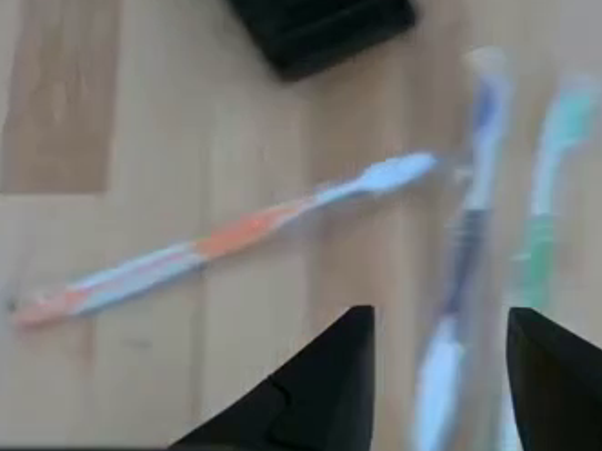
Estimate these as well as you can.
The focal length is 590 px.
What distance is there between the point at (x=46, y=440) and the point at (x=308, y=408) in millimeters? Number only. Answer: 212
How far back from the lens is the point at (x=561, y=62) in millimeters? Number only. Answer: 286
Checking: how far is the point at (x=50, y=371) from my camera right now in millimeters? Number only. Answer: 251
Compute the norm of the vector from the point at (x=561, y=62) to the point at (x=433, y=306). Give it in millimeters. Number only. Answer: 144
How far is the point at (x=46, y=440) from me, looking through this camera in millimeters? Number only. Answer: 244
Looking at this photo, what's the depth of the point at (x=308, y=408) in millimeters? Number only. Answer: 67
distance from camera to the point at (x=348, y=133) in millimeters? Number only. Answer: 277
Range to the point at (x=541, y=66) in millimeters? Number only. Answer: 285
